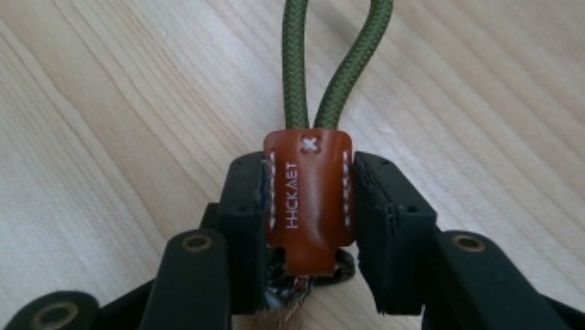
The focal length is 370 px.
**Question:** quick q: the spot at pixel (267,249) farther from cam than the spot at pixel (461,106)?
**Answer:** No

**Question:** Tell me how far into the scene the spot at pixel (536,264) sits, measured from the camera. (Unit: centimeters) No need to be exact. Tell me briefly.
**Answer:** About 13 cm from the camera.

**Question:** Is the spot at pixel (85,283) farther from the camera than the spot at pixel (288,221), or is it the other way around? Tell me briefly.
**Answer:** Farther: the spot at pixel (85,283)

